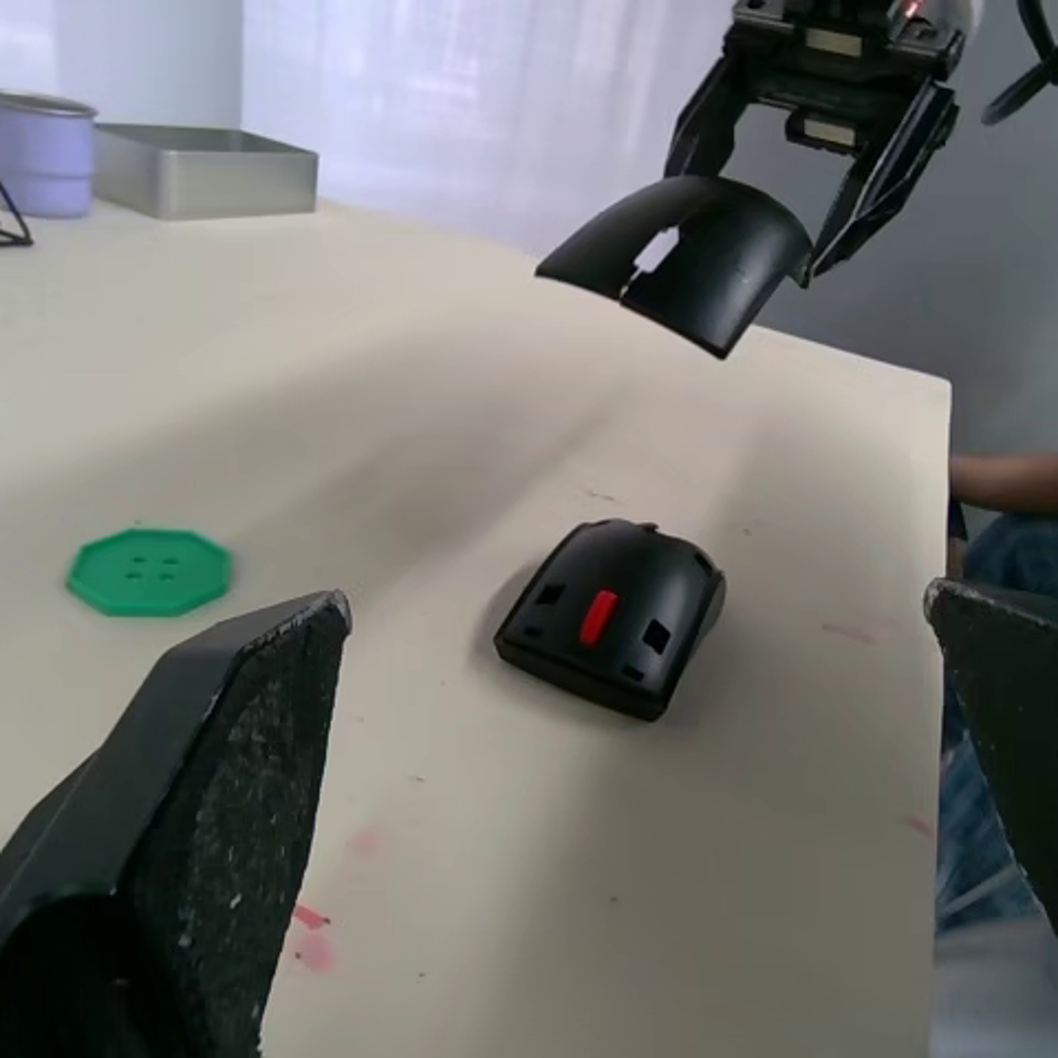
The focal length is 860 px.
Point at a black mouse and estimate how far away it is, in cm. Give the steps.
Location: (613, 616)
Edges: (540, 569), (692, 654)
Size in pixels = √((692 − 540)² + (654 − 569)²) = 174 px
Actual size ≈ 5.6 cm
Distance = focal length × actual size ÷ size in pixels = 860 × 5.6 ÷ 174 = 27.7 cm
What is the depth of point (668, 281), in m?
0.260
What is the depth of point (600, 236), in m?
0.268
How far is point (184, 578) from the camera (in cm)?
27.0
